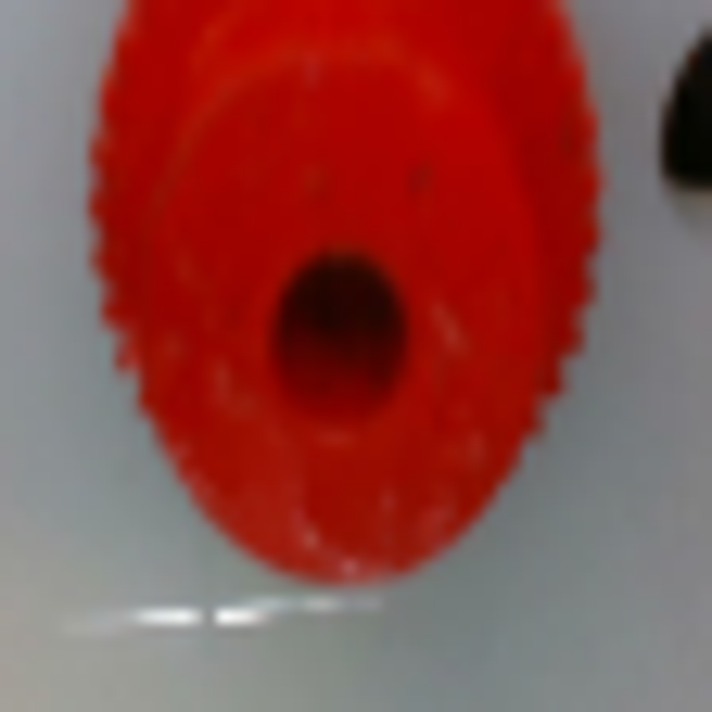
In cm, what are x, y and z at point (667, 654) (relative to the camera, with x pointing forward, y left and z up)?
(27.8, -9.6, -9.1)

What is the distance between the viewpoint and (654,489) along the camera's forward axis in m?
0.269

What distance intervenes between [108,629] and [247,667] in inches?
1.82

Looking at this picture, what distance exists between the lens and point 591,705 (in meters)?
0.279

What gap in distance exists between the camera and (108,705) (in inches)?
11.54

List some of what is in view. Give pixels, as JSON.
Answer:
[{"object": "red gear", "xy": [336, 273]}]

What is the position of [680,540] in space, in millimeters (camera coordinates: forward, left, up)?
(273, -96, -54)

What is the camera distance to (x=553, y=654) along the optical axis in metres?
0.275

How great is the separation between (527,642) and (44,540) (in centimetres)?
15.1

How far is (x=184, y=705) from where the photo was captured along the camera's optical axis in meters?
0.290

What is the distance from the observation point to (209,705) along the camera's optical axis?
11.38 inches

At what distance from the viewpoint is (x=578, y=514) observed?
0.885 ft

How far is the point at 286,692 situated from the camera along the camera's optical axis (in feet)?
0.936

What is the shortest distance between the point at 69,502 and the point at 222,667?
70mm
